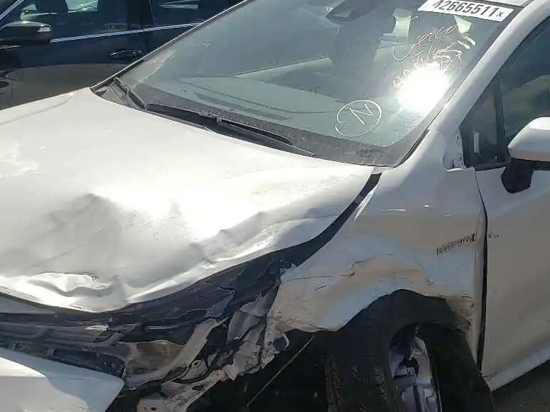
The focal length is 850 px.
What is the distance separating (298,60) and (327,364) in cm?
143

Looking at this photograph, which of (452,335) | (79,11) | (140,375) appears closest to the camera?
(140,375)

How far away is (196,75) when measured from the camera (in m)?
3.64

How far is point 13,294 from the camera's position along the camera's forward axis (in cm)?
234

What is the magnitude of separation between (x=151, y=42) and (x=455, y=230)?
3819 mm

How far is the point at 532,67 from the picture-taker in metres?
3.22

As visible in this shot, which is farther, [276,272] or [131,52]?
[131,52]

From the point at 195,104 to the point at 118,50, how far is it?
278 cm

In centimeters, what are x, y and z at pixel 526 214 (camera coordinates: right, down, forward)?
(91, 3, 303)

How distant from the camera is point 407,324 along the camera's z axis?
2.67 metres

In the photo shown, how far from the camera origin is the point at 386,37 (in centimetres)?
333

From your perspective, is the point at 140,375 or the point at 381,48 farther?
the point at 381,48

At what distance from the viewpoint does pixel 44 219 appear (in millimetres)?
2557

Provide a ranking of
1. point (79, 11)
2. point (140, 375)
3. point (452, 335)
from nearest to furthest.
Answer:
point (140, 375) < point (452, 335) < point (79, 11)

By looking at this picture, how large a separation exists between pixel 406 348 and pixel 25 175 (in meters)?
1.37

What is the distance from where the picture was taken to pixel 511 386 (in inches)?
144

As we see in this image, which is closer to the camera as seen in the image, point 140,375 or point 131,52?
point 140,375

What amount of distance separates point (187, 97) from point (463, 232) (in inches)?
49.7

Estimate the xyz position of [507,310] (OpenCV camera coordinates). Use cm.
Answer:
(85, 38, 308)

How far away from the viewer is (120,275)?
2.31 metres

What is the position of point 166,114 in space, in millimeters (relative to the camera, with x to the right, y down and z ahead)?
(-415, -352, 3339)

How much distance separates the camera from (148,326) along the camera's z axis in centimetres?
226

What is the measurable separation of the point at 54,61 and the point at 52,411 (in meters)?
3.86
